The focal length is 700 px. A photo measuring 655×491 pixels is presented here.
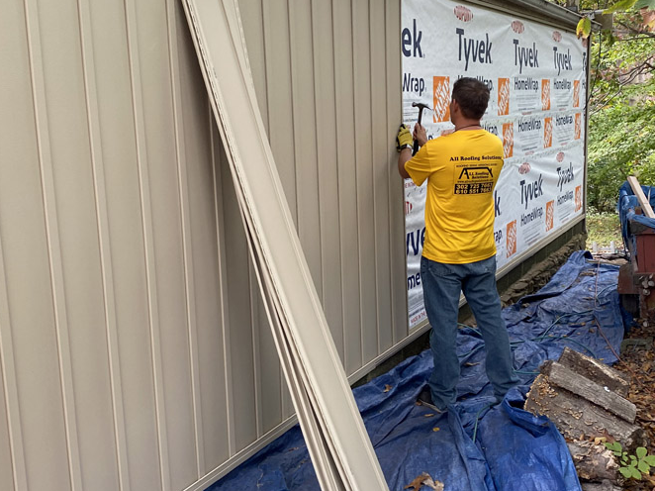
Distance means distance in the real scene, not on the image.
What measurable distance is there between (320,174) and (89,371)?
5.70ft

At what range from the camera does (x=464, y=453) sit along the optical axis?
352 cm

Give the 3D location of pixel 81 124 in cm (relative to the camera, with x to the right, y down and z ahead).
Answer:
(-88, -43, 247)

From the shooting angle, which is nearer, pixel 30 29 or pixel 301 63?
pixel 30 29

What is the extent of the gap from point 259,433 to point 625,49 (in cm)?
1316

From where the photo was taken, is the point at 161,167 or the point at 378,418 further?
the point at 378,418

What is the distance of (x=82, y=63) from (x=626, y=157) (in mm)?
14543

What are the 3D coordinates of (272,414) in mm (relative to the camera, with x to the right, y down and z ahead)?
(-286, 876, 3630)

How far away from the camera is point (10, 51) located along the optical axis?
7.26ft

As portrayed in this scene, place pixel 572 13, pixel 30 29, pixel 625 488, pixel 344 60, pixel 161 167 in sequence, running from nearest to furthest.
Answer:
1. pixel 30 29
2. pixel 161 167
3. pixel 625 488
4. pixel 344 60
5. pixel 572 13

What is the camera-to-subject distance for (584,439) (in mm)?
3564

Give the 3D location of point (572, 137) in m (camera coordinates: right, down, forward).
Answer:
(3.05, -1.35, 8.66)

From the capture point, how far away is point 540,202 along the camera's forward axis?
7.45 meters

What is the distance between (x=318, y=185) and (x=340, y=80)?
0.65 meters

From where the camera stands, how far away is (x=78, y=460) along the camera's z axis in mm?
2557

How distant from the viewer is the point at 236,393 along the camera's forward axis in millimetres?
3351

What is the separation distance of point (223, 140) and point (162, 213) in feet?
1.31

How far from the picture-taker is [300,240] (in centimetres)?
359

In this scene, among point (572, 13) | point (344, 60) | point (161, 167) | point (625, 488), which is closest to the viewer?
point (161, 167)

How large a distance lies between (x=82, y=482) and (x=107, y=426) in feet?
0.70

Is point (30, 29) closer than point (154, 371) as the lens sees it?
Yes

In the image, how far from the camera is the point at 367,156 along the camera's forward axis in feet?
14.2

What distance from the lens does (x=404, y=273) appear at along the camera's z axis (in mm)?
4852
